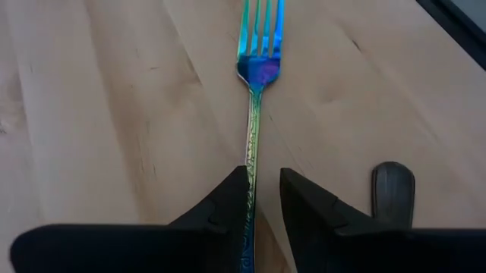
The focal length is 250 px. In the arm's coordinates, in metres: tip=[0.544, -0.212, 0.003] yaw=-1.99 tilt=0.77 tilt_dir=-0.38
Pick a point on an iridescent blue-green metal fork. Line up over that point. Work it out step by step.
Iridescent blue-green metal fork: at (257, 114)
Going straight down, the gripper lands at: (267, 181)
Error right in the picture ≈ -0.004 m
Error up in the picture ≈ 0.029 m
Picture right, in the arm's axes = (cos(yaw), sin(yaw)) = (cos(-1.99), sin(-1.99)) = (-0.407, -0.913)
Picture up, in the arm's axes = (-sin(yaw), cos(yaw)) = (0.913, -0.407)
Move = error right × picture right + error up × picture up = -0.004 × (-0.407, -0.913) + 0.029 × (0.913, -0.407) = (0.028, -0.008) m
Target = tip + move = (0.544, -0.212) + (0.028, -0.008) = (0.572, -0.220) m
Distance to move = √(0.028² + (-0.008)²) = 0.029 m
Lined up before the move (within 0.02 m)? 0.029 ≥ 0.02, so no
